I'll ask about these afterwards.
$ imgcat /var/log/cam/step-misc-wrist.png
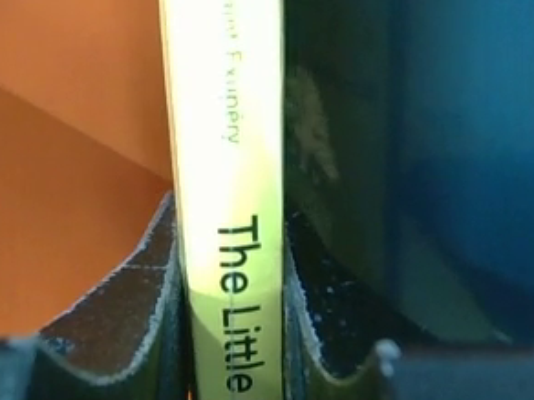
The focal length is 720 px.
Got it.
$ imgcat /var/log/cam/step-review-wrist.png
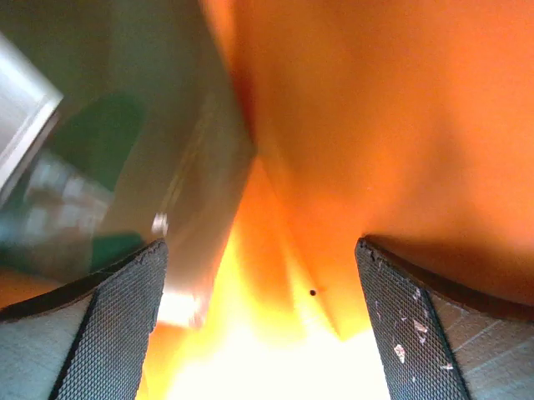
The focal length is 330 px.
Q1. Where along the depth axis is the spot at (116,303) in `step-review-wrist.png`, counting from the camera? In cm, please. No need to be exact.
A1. 10 centimeters

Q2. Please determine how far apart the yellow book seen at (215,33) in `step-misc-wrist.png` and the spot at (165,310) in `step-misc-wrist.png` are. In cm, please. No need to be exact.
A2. 3 centimeters

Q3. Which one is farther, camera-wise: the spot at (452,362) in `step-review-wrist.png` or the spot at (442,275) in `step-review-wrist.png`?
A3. The spot at (442,275) in `step-review-wrist.png`

